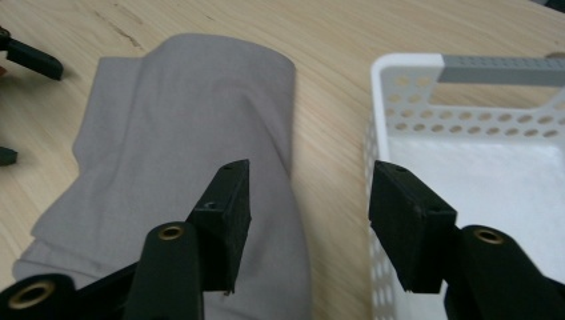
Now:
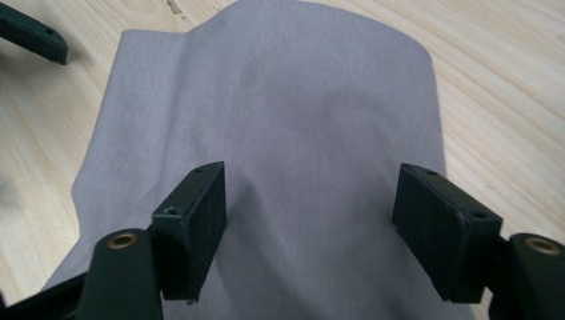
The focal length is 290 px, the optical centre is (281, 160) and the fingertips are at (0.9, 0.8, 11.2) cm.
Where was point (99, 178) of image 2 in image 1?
[89, 139]
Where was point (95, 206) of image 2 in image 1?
[88, 153]
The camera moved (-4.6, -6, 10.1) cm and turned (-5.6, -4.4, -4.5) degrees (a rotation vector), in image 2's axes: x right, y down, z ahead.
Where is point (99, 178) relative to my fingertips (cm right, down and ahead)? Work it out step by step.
In image 1: (89, 139)
Lens distortion: small
With the camera's turn undone = (89, 139) rotated by (5.6, 4.4, 4.5) degrees = (120, 98)
Shift in y = 98 - 178 = -80 px
Pixels from centre = 98 - 160 = -62 px
Depth = (focal length * move down - pixels from centre * move ahead) / shift = (290 * (-6) - (-62) * 10.1) / (-80) = (-1740 - (-626.2)) / (-80) = -1113.8 / (-80) = 13.9 cm
Right of the camera = (x - centre x) * depth / focal length = (99 - 281) * 13.9 / 290 = -8.7 cm
Down from the camera = (y - centre y) * depth / focal length = (178 - 160) * 13.9 / 290 = 0.9 cm
Offset = (right, down, depth) - fingertips = (-8.7, 0.9, 13.9) - (0.9, 0.8, 11.2) = (-9.6, 0.1, 2.7) cm
If I closed now, would that point be between the fingertips? no
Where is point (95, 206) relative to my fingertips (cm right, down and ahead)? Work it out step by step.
In image 1: (88, 153)
Lens distortion: small
With the camera's turn undone = (88, 153) rotated by (5.6, 4.4, 4.5) degrees = (119, 112)
Shift in y = 112 - 206 = -94 px
Pixels from centre = 112 - 160 = -48 px
Depth = (focal length * move down - pixels from centre * move ahead) / shift = (290 * (-6) - (-48) * 10.1) / (-94) = (-1740 - (-484.8)) / (-94) = -1255.2 / (-94) = 13.4 cm
Right of the camera = (x - centre x) * depth / focal length = (95 - 281) * 13.4 / 290 = -8.6 cm
Down from the camera = (y - centre y) * depth / focal length = (206 - 160) * 13.4 / 290 = 2.1 cm
Offset = (right, down, depth) - fingertips = (-8.6, 2.1, 13.4) - (0.9, 0.8, 11.2) = (-9.5, 1.3, 2.2) cm
If I closed now, would that point be between the fingertips? no
